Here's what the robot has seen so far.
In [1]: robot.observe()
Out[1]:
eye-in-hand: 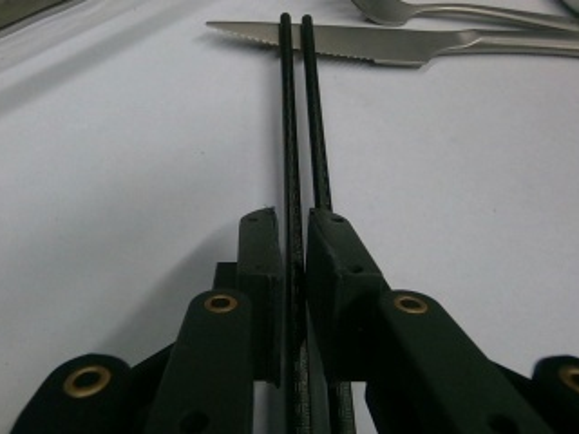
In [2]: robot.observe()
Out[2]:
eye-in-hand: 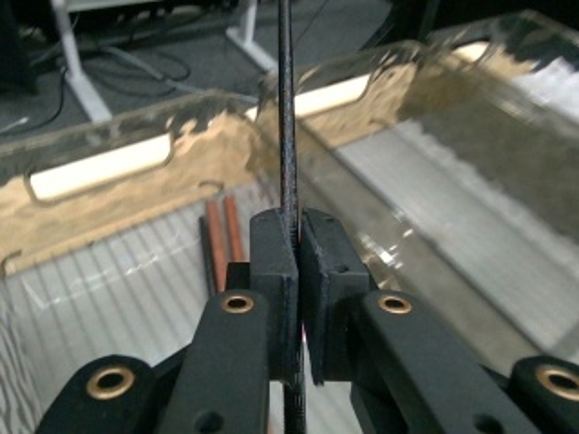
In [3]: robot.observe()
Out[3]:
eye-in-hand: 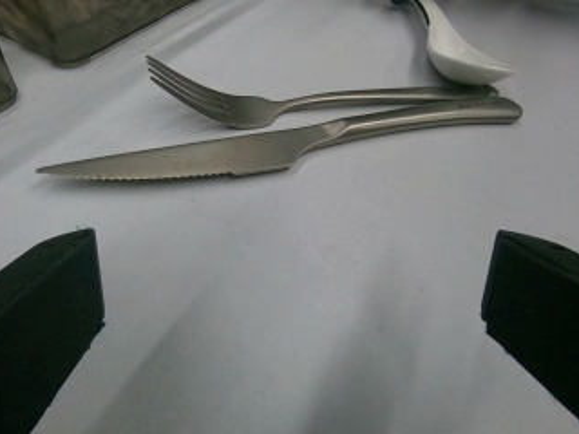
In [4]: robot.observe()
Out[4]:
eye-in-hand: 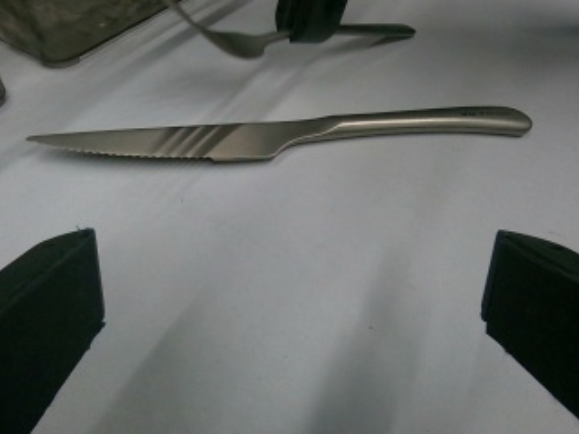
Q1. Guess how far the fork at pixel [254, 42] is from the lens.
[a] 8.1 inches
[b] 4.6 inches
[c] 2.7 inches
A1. a

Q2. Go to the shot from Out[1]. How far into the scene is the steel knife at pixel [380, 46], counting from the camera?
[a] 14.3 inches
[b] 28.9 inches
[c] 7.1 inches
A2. c

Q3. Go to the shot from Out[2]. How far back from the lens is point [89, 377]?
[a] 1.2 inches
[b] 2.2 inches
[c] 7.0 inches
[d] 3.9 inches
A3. b

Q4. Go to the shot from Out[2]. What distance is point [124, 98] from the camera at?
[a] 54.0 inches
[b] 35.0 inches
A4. a

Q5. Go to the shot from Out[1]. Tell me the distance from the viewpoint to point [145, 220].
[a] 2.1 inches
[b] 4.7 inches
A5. b

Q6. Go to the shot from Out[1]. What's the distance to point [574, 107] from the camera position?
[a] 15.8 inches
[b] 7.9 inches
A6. b

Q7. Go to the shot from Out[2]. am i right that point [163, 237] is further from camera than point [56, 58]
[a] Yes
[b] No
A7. b

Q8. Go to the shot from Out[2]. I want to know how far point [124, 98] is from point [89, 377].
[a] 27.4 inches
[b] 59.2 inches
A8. b

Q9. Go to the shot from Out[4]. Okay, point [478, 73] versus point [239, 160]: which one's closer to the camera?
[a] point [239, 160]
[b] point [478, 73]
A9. a

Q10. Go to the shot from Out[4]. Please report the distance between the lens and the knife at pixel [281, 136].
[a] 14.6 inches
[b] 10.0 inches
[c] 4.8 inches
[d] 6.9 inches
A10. d

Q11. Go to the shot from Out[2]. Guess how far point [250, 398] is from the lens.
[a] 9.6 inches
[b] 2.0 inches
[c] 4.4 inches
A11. b

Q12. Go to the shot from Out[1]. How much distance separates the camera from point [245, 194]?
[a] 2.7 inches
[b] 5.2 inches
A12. b

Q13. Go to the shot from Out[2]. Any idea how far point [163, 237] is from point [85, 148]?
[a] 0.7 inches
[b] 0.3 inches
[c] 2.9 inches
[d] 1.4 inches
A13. c

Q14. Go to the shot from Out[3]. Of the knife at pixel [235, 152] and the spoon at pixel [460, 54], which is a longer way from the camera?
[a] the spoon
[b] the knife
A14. a

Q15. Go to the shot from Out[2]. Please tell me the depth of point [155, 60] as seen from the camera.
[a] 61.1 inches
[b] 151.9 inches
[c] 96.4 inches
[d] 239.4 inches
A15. a

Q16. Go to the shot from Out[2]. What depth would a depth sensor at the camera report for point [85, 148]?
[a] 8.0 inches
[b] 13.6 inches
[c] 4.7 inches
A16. a

